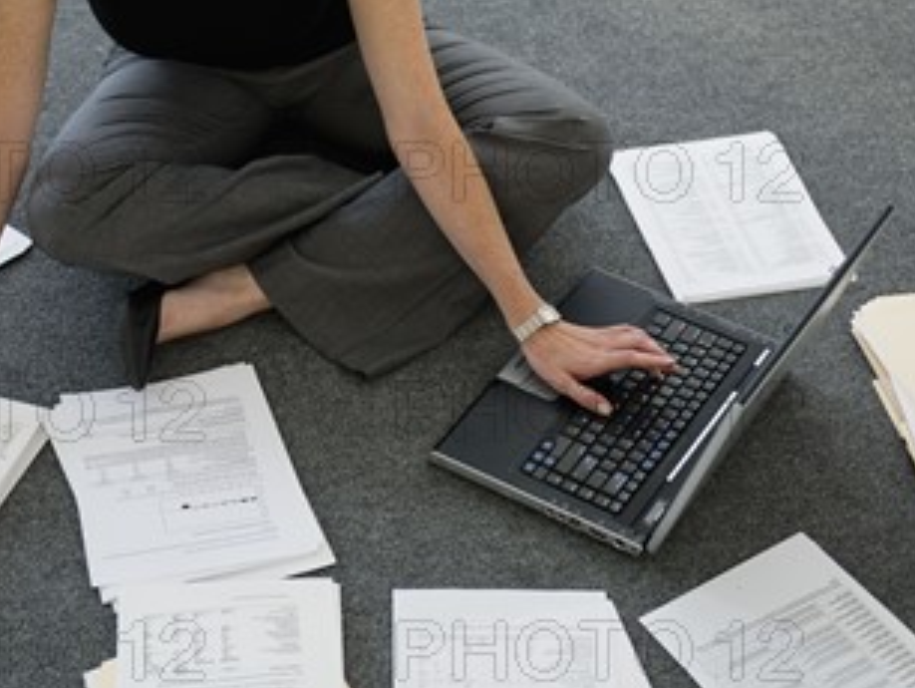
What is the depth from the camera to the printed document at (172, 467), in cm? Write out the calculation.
Edge pixels: (75, 508), (295, 469)
Physical span across the view ≈ 24.7 cm
Span in pixels = √((295 - 75)² + (508 - 469)²) = 223 px
Focal length ≈ 1800 px
Depth = focal length · physical span / span in pixels = 1800 · 24.7 / 223 = 199.4 cm
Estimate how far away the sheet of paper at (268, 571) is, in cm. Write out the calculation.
Edge pixels: (101, 602), (334, 556)
Physical span across the view ≈ 25.3 cm
Span in pixels = √((334 - 101)² + (602 - 556)²) = 237 px
Depth = focal length · physical span / span in pixels = 1800 · 25.3 / 237 = 192.2 cm
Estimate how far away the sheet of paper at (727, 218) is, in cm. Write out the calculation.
Edge pixels: (613, 156), (843, 258)
Physical span across the view ≈ 32.1 cm
Span in pixels = √((843 - 613)² + (258 - 156)²) = 252 px
Depth = focal length · physical span / span in pixels = 1800 · 32.1 / 252 = 229.3 cm
